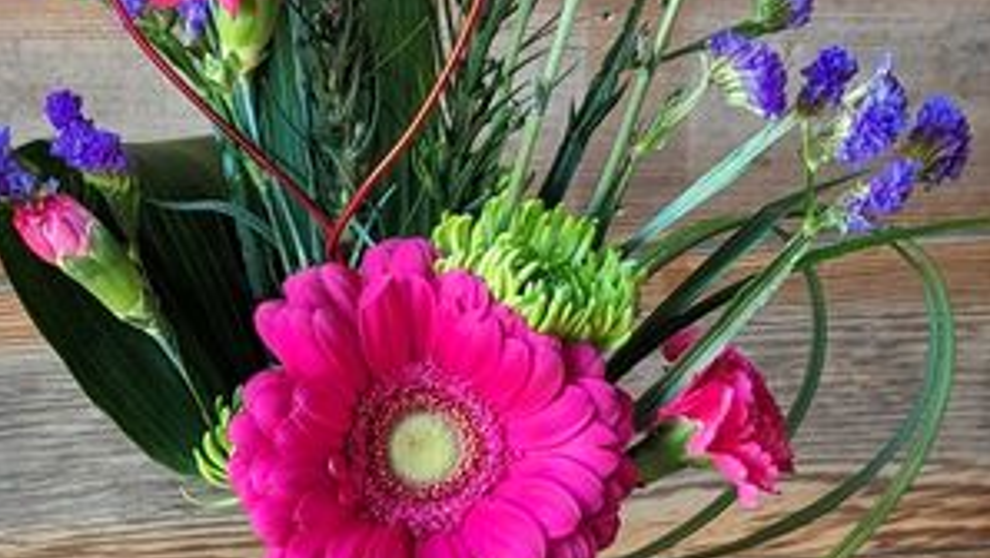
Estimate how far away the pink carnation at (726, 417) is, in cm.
60.4
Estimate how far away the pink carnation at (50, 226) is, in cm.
58.7
